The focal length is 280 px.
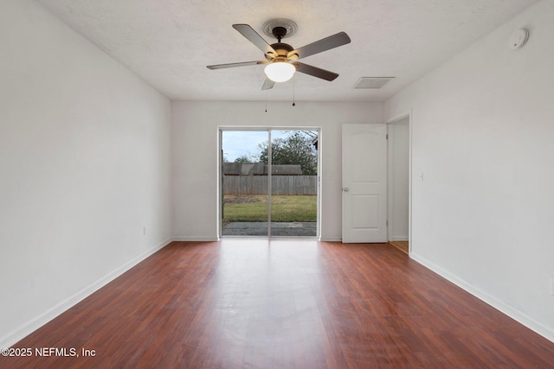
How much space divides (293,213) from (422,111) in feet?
9.19

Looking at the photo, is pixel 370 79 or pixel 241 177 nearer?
pixel 370 79

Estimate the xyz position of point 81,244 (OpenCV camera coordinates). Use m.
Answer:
(-1.88, 0.58, 2.69)

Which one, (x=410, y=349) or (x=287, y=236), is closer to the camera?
(x=410, y=349)

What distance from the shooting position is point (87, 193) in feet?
9.10

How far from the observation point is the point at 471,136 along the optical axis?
286 cm

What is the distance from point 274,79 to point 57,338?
103 inches

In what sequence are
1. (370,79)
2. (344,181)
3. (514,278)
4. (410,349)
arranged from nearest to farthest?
1. (410,349)
2. (514,278)
3. (370,79)
4. (344,181)

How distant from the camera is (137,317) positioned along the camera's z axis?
233 centimetres

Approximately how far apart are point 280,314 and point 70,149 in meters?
2.38

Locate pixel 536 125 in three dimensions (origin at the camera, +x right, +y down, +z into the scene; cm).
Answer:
(201, -46, 217)

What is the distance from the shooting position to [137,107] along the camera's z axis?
3781mm

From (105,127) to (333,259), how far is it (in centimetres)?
330

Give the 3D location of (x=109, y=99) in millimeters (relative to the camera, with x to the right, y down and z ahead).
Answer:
(-1879, -952, 3139)

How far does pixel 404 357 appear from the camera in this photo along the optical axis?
1815mm

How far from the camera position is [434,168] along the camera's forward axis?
3490mm

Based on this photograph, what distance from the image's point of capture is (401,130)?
199 inches

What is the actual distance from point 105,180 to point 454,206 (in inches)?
152

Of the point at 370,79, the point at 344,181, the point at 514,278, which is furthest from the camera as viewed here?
the point at 344,181

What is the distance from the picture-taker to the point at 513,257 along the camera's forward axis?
236 centimetres

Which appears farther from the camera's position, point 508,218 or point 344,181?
point 344,181

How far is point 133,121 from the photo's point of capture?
3.69 metres

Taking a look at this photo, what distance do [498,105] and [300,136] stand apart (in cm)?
321
